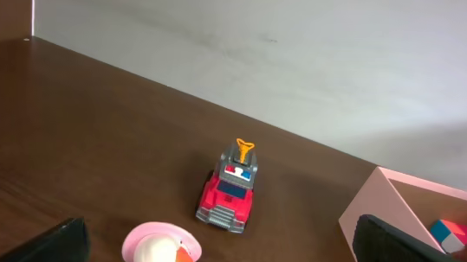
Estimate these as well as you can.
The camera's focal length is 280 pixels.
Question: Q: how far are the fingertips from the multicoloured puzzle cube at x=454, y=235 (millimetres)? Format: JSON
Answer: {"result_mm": 417}

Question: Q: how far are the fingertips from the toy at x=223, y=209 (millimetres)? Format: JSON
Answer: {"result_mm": 218}

